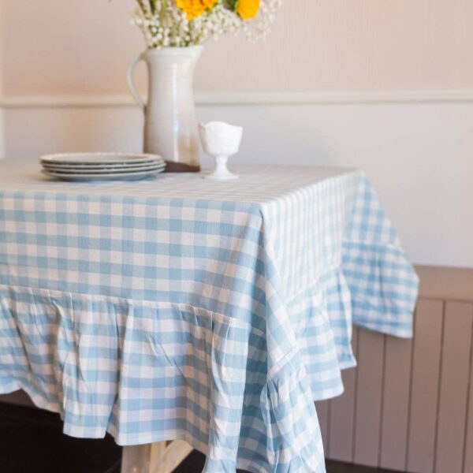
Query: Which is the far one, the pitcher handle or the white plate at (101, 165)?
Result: the pitcher handle
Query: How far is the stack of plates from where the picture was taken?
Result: approx. 1.78 metres
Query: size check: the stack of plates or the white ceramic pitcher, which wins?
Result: the white ceramic pitcher
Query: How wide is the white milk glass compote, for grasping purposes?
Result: approx. 0.07 metres
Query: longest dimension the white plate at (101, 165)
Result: approx. 0.22 metres
